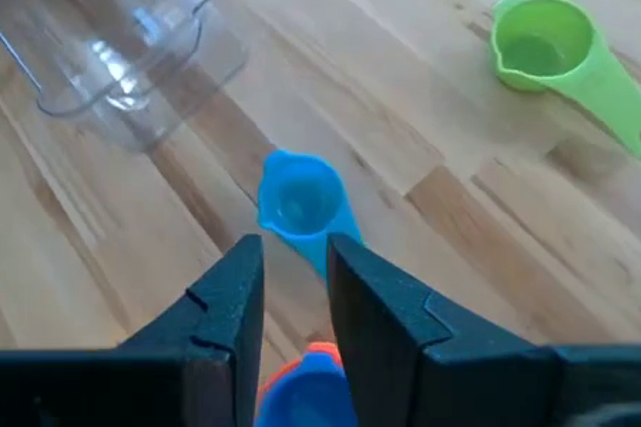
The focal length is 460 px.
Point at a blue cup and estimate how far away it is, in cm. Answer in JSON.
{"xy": [305, 208], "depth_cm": 34.5}
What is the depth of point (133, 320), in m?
0.37
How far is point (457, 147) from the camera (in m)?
0.35
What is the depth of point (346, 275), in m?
0.09
